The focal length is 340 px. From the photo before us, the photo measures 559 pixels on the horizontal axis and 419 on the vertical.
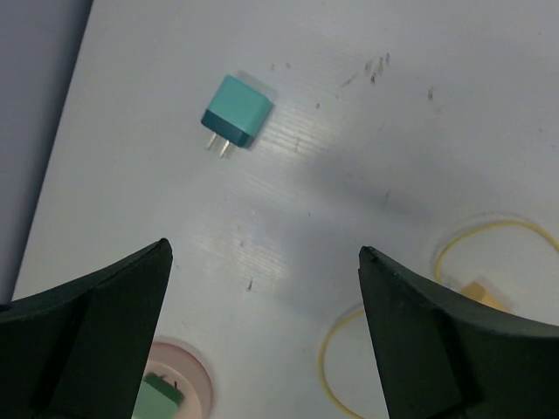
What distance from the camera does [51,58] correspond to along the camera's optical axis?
30.0 centimetres

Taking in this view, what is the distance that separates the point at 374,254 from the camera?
128 millimetres

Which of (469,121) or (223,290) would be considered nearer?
(469,121)

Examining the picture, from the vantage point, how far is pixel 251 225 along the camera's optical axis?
306 millimetres

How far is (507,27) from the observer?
0.848ft

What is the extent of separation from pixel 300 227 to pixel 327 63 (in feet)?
0.455

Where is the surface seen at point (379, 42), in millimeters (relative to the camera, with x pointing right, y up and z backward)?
(81, 135, -271)

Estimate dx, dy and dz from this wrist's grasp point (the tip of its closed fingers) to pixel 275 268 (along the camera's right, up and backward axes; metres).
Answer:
(0.003, -0.033, -0.160)

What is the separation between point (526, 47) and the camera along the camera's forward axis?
25.9 cm

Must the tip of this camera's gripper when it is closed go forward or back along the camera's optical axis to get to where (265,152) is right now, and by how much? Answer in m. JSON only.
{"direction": "forward", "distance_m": 0.145}

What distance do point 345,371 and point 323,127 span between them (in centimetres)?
22.3

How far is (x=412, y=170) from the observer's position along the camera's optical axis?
282 mm

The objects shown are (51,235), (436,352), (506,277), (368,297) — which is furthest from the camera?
(51,235)

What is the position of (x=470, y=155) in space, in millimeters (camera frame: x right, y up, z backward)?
(156, 45, -275)

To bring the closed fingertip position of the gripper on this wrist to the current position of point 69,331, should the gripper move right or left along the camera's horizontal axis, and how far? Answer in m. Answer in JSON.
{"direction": "left", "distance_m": 0.043}

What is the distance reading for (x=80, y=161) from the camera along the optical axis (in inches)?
12.44

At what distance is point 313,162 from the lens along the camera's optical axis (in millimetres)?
291

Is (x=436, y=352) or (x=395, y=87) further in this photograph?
(x=395, y=87)

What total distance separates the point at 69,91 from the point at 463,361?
0.359 meters

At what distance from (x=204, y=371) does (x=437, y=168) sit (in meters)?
0.283

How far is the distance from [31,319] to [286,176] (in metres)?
0.239

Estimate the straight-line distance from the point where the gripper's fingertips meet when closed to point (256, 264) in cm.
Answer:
16.5

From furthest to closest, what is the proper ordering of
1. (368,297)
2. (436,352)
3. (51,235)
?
1. (51,235)
2. (368,297)
3. (436,352)

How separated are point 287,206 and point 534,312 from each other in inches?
8.99

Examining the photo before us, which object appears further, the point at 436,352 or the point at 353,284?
the point at 353,284

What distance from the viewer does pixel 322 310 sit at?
1.016ft

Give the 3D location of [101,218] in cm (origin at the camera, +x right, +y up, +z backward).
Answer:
(-16.7, -0.7, -32.2)
